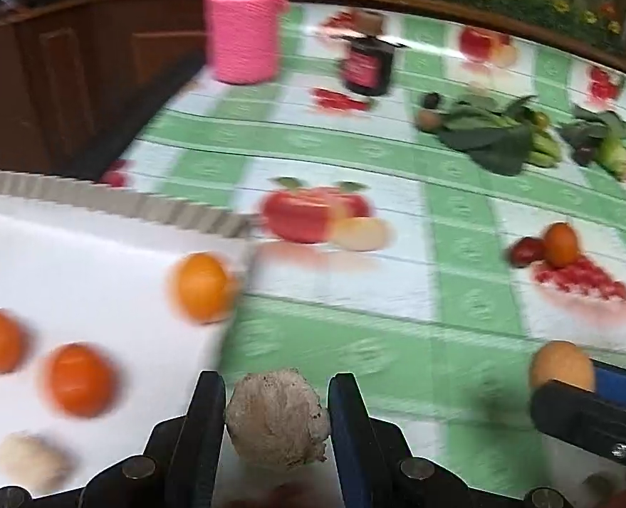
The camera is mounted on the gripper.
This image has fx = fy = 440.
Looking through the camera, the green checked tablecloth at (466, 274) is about 10.6 inches away.
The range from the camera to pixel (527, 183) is 14.3 inches.
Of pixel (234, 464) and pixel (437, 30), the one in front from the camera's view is pixel (234, 464).
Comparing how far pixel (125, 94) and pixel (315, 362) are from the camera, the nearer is pixel (315, 362).
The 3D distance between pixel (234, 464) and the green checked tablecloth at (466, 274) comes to 7.2 inches.
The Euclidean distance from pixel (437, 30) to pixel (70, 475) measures 24.3 inches.
